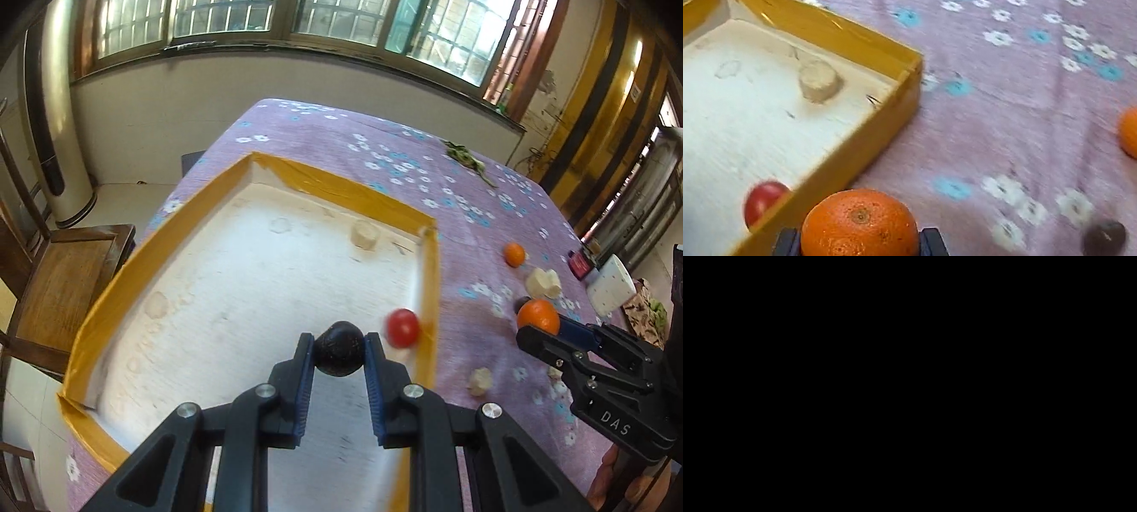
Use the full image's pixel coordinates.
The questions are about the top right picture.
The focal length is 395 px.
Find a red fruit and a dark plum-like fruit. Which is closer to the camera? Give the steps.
Red fruit: pixel (765, 202), depth ≈ 20.8 cm
Dark plum-like fruit: pixel (1103, 240), depth ≈ 17.7 cm
Comparison: 17.7 < 20.8
Answer: dark plum-like fruit
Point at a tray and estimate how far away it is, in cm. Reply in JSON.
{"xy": [852, 43], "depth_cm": 29.5}
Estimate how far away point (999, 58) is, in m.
0.31
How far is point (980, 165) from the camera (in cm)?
23.8
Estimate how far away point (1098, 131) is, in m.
0.24
